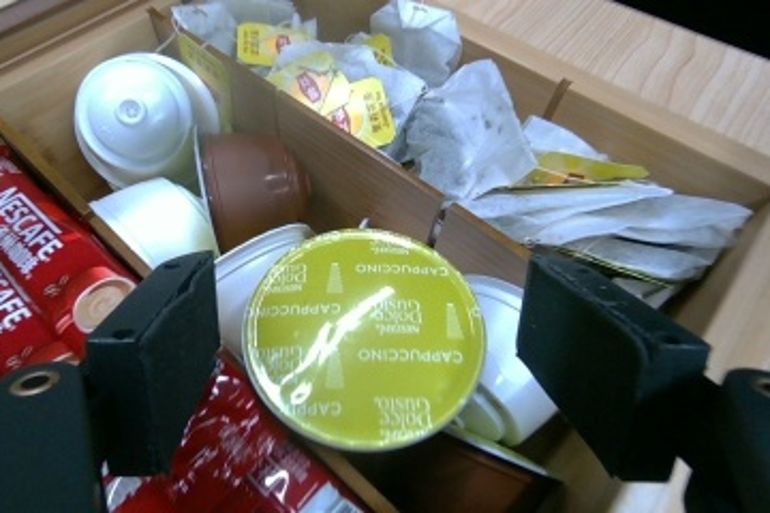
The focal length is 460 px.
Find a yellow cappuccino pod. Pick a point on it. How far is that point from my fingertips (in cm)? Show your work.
Where the fingertips would meet: at (365, 283), depth ≈ 11.2 cm
Yellow cappuccino pod: at (364, 343), depth ≈ 9.7 cm
Forward = object depth − fingertip depth = 9.7 − 11.2 = -1.5 cm
Right of the fingertips ≈ -0.2 cm
Down from the fingertips ≈ 1.2 cm
Straight-line distance = √(forward² + right² + down²) = √((-1.5)² + (-0.2)² + 1.2²) = 1.9 cm
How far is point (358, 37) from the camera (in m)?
0.18
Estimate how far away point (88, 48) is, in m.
0.17
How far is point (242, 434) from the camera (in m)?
0.09
